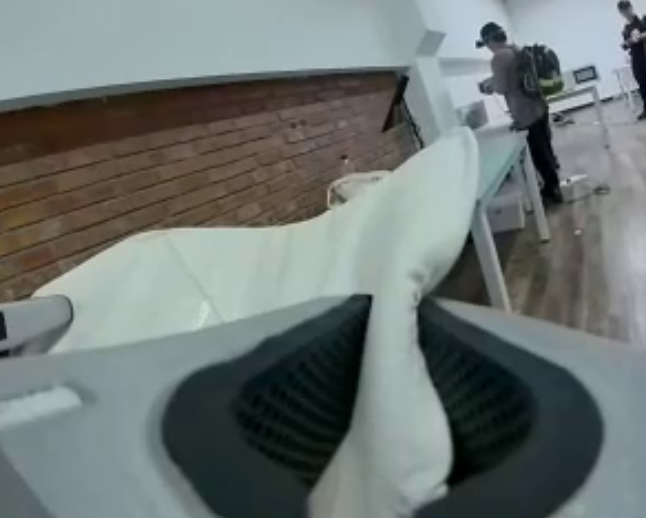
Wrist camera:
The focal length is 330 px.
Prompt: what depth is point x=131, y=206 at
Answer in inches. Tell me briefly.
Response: In this image, the depth of point x=131, y=206 is roughly 40.9 in.

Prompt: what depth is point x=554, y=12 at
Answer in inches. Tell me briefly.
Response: In this image, the depth of point x=554, y=12 is roughly 125.7 in.

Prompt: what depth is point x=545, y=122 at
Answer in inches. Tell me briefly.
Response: In this image, the depth of point x=545, y=122 is roughly 84.7 in.

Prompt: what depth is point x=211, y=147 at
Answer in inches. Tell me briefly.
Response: In this image, the depth of point x=211, y=147 is roughly 48.3 in.

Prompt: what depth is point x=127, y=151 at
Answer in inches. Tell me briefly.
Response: In this image, the depth of point x=127, y=151 is roughly 40.0 in.

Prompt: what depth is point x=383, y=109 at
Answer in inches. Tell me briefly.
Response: In this image, the depth of point x=383, y=109 is roughly 81.9 in.

